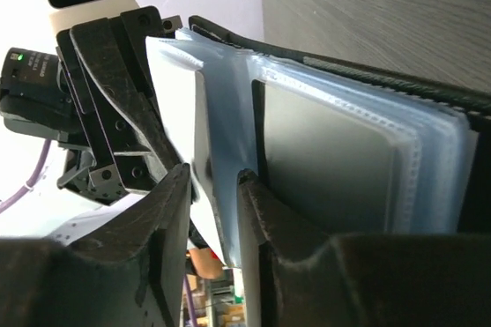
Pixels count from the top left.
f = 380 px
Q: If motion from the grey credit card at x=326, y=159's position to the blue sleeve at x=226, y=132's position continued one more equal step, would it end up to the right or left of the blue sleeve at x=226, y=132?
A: Left.
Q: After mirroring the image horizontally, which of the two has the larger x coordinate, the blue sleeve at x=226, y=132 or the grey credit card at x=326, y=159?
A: The blue sleeve.
